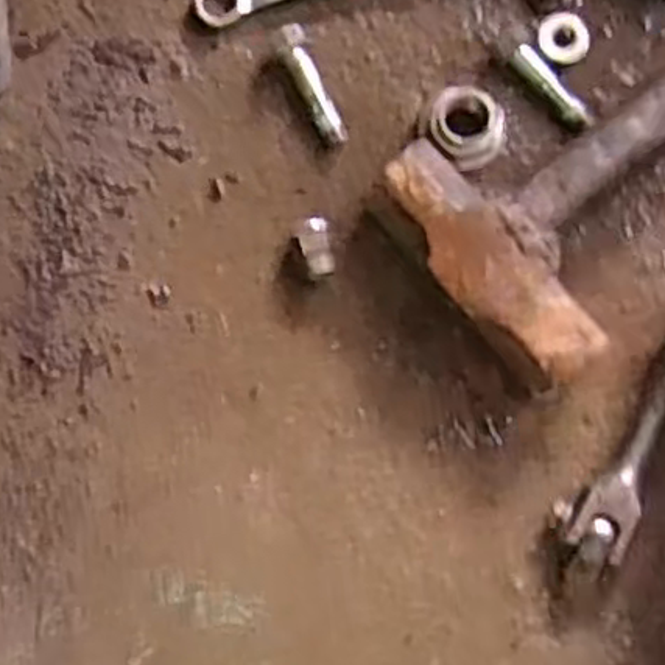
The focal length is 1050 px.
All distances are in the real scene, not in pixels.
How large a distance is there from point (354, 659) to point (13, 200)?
0.282 m

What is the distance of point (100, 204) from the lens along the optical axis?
52.3 centimetres

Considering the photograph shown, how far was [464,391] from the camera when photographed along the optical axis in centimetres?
51.2

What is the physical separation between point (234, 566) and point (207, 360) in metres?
0.100

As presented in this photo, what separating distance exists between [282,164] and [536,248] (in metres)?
0.133

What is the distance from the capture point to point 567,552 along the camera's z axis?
0.500 metres

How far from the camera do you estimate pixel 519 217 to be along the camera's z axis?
0.472 meters

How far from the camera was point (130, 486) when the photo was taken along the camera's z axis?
520 millimetres

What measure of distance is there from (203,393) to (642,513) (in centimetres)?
21.1

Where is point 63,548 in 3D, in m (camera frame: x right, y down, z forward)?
(-0.133, 0.107, 0.520)

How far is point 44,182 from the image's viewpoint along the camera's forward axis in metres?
0.525

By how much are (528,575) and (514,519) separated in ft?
0.086

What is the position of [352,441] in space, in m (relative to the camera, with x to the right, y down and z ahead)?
(0.009, 0.052, 0.515)

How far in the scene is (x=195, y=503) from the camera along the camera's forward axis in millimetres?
518

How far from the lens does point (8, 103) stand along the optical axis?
1.726ft

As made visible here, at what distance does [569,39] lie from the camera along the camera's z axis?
0.510 metres

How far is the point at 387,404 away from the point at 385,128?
0.135 m

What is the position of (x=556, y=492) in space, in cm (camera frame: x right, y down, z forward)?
(10.4, 7.4, 50.8)
